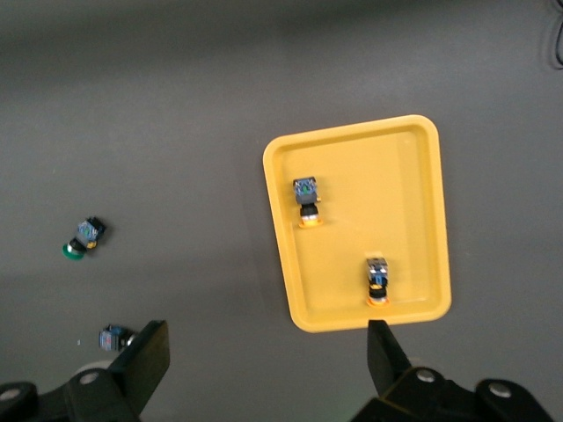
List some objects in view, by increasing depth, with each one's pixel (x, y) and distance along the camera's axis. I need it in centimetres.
1. small toy figure: [304, 189]; 52.9 cm
2. small toy figure: [377, 267]; 54.5 cm
3. yellow tray: [380, 185]; 54.7 cm
4. small toy figure: [89, 232]; 58.4 cm
5. small toy figure: [113, 338]; 62.9 cm

